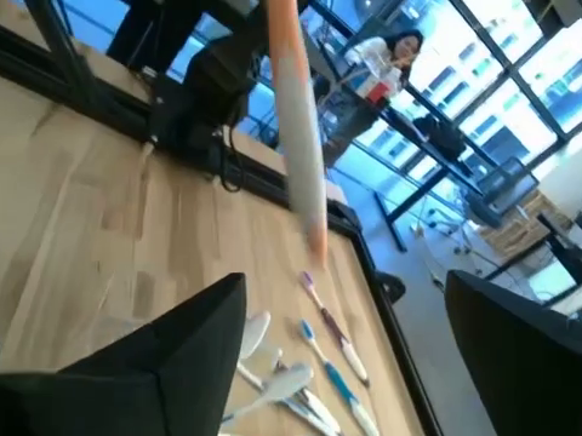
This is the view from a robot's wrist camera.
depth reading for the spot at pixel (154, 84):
635 mm
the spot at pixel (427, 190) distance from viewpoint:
3437 mm
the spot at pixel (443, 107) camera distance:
3797 mm
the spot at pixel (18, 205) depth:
374 mm
